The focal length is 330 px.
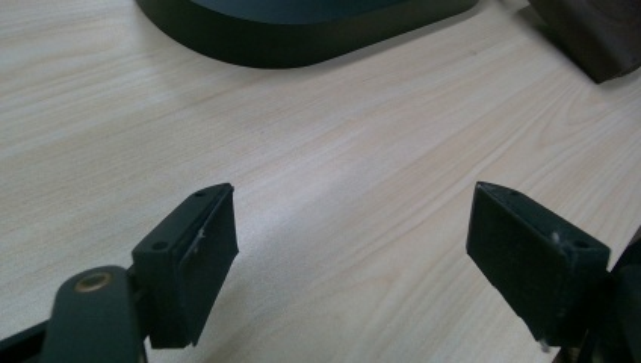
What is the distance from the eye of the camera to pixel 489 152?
194mm

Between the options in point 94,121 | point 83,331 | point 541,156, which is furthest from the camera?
point 541,156

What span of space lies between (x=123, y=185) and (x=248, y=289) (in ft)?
0.223

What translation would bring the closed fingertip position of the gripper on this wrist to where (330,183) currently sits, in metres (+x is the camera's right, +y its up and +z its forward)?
(-0.005, 0.006, 0.045)

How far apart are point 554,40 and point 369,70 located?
7.41 inches

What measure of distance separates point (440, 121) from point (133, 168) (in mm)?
165

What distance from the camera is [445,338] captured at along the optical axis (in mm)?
137

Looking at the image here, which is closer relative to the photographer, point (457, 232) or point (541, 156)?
point (457, 232)

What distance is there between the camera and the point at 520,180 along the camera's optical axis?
18.9 centimetres

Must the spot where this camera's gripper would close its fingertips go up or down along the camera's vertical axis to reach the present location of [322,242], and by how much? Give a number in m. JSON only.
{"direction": "down", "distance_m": 0.019}

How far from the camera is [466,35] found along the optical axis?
0.246 meters

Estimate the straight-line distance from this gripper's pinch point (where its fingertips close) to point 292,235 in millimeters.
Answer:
40

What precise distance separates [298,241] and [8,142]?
0.125 metres

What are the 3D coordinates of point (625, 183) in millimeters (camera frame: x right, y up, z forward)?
(195, -1, 209)

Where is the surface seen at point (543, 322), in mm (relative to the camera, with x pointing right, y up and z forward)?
(48, -30, 69)

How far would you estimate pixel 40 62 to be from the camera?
0.496 feet

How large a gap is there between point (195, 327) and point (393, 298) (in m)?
0.092

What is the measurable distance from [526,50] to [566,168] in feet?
0.359

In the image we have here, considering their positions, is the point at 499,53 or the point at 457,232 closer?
the point at 457,232

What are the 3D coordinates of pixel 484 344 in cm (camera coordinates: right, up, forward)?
(7.0, -6.9, 13.9)

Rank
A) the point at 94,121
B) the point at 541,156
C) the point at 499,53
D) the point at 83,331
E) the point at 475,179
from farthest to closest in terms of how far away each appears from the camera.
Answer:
1. the point at 499,53
2. the point at 541,156
3. the point at 475,179
4. the point at 94,121
5. the point at 83,331

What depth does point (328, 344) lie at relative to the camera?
0.413 feet

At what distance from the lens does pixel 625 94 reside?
0.261 m

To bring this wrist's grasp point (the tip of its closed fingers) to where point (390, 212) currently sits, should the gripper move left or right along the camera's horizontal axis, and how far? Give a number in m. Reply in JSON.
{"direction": "right", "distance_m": 0.024}

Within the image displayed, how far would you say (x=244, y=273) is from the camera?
0.131m

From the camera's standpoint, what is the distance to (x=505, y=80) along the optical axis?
0.757 ft

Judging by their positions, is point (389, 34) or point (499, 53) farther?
point (499, 53)
